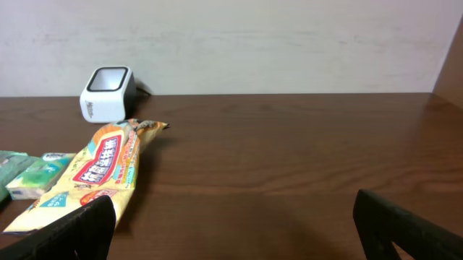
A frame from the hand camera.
Which way should the end effector shift to line up with the snack bag at (98,175), left or right?

Left

What's the along-axis gap between the gripper tips and the snack bag at (98,175)?

0.18 m

